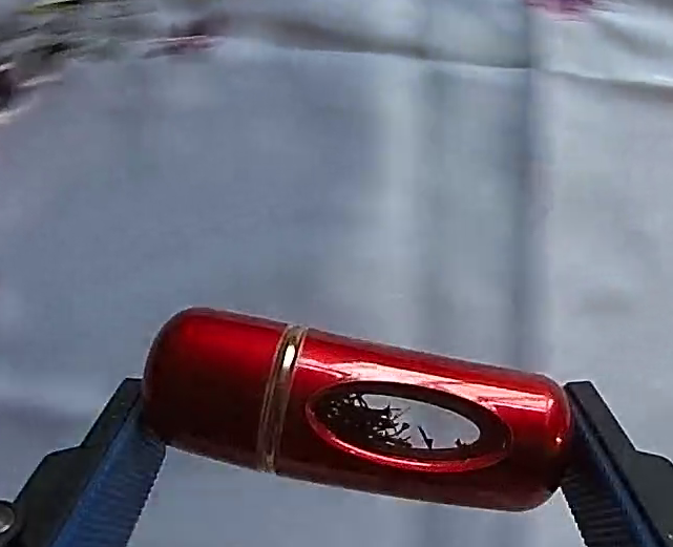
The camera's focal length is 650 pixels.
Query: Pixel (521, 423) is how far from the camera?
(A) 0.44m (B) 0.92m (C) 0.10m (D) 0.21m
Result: (C) 0.10m
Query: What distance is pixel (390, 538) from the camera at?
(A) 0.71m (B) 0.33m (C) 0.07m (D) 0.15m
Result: (D) 0.15m
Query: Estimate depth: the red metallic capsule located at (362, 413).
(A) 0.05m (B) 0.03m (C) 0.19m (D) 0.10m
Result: (D) 0.10m
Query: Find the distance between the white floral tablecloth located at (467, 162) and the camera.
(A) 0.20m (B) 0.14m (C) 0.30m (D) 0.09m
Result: (A) 0.20m
